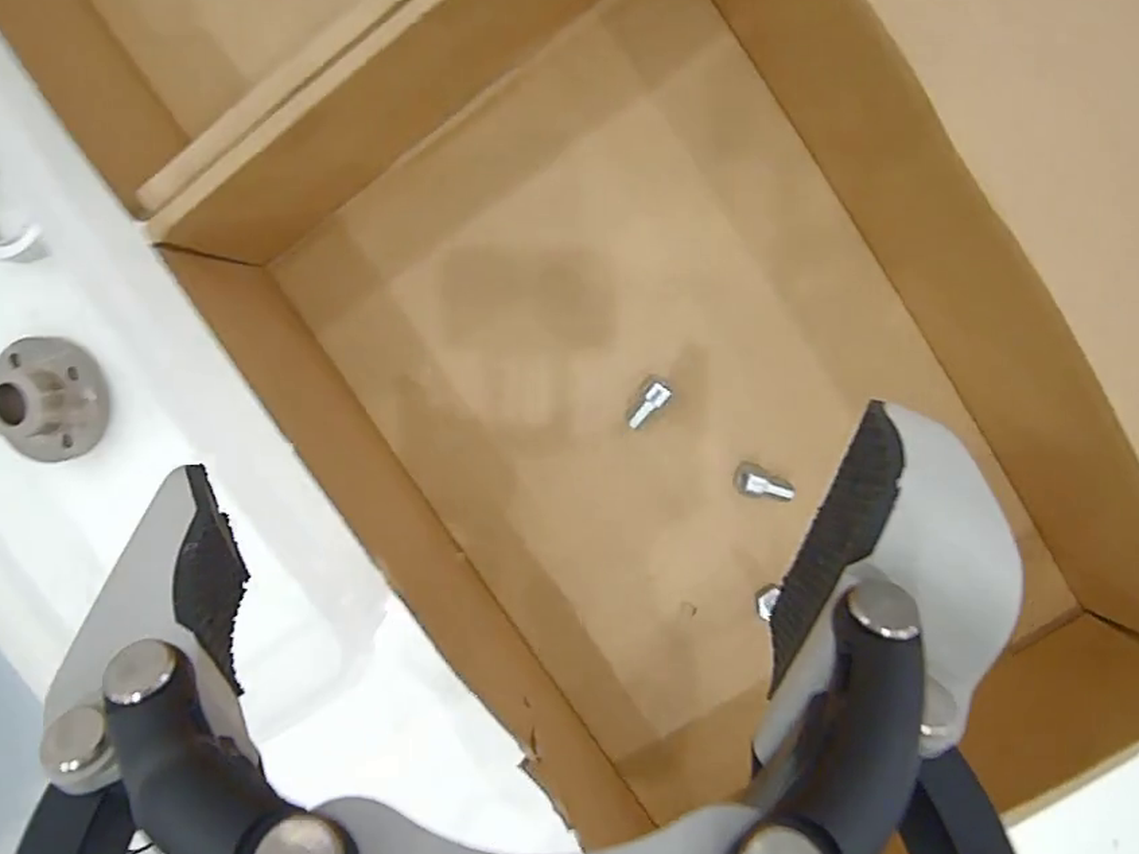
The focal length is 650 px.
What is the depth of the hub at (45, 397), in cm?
28.1
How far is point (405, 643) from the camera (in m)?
0.286
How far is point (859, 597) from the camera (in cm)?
7.9
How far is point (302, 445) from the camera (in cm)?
21.1
